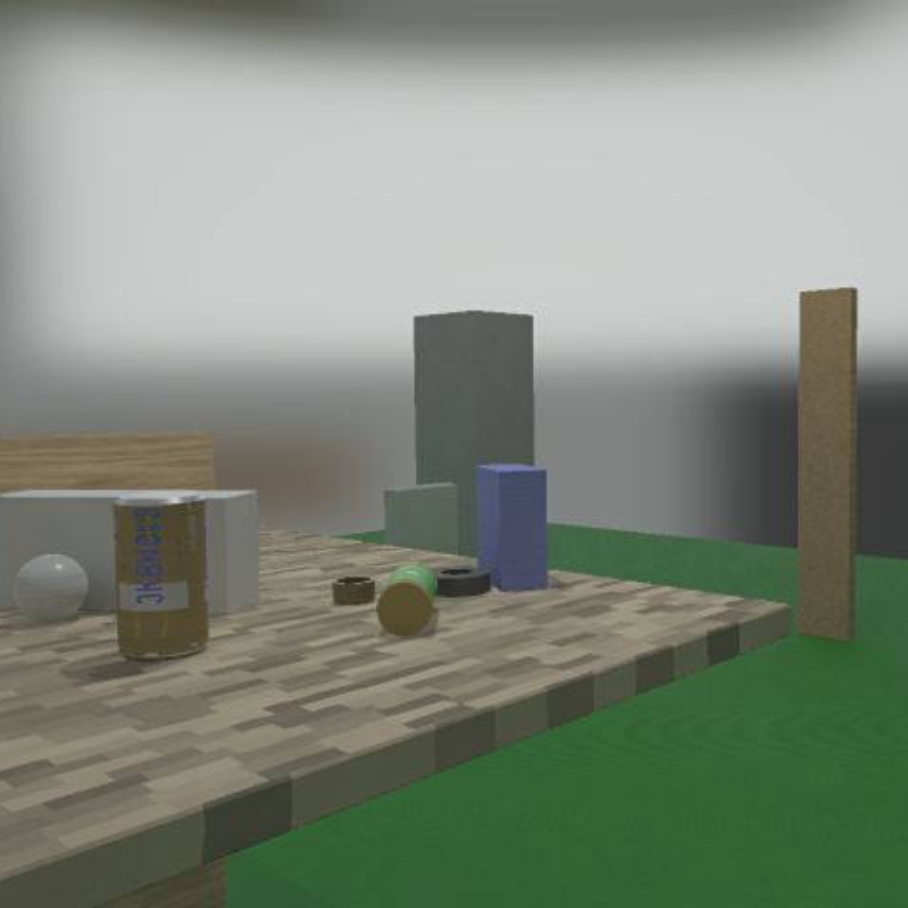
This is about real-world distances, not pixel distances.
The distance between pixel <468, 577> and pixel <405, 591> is 6.5 inches.
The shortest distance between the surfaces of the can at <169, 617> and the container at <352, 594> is 6.3 inches.
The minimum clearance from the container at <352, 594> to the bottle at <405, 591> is 1.0 inches.
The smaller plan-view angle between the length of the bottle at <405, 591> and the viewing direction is 2°.
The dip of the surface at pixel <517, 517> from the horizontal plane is 90°.
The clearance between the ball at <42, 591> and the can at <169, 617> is 4.5 inches.
